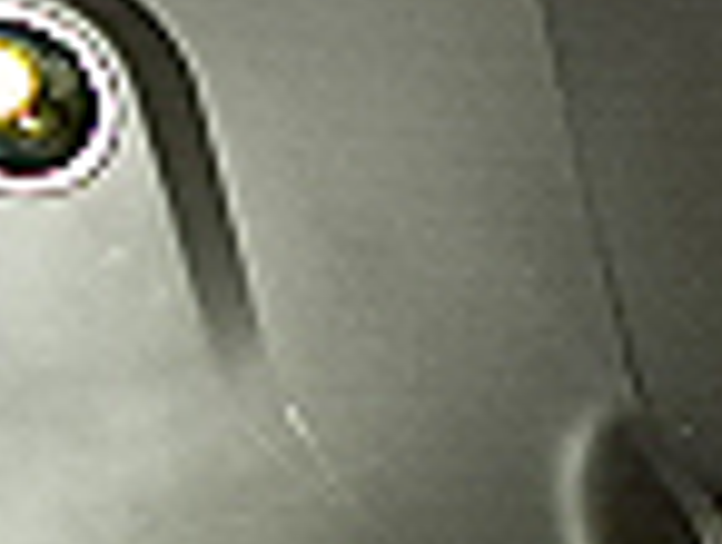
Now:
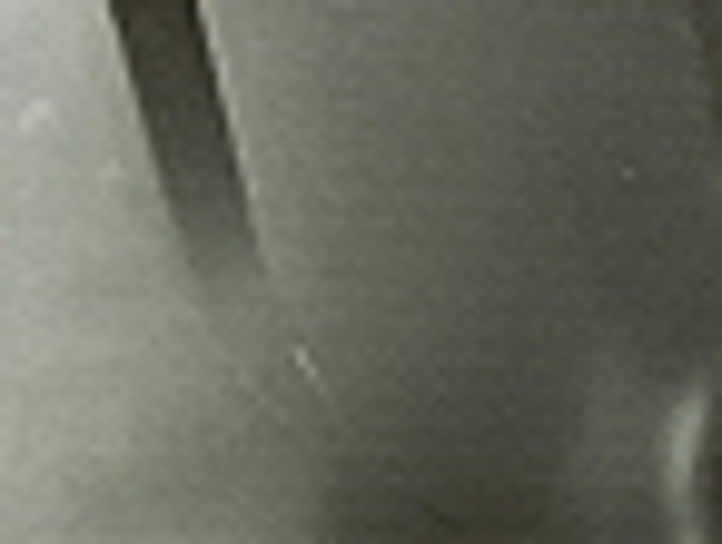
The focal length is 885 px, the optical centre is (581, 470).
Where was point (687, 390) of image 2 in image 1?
[576, 431]
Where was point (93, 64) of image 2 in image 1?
[150, 219]
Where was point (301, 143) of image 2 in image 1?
[292, 265]
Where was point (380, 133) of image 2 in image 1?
[348, 256]
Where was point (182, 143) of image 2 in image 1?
[210, 269]
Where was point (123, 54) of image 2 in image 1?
[170, 212]
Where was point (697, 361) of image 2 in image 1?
[585, 410]
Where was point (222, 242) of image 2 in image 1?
[238, 336]
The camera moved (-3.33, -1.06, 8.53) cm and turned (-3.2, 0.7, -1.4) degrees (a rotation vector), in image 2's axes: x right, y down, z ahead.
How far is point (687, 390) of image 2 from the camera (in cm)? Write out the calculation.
Match in image 1: (576, 431)
Lens distortion: small
Corrected for the turn = (576, 431) rotated by (3.2, -0.7, 1.4) degrees = (567, 381)
Parallax in x = 567 - 687 = -120 px
Pixels from centre = 567 - 581 = -14 px
Depth = (focal length · move right - pixels from centre · move ahead) / parallax = (885 · (-3.33) - (-14) · 8.53) / (-120) = (-2947.05 - (-119.42)) / (-120) = -2827.63 / (-120) = 23.6 cm
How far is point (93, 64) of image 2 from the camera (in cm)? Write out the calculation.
Match in image 1: (150, 219)
Lens distortion: small
Corrected for the turn = (150, 219) rotated by (3.2, -0.7, 1.4) degrees = (136, 152)
Parallax in y = 152 - 64 = 88 px
Pixels from centre = 152 - 470 = -318 px
Depth = (focal length · move down - pixels from centre · move ahead) / parallax = (885 · (-1.06) - (-318) · 8.53) / 88 = (-938.1 - (-2712.54)) / 88 = 1774.44 / 88 = 20.2 cm
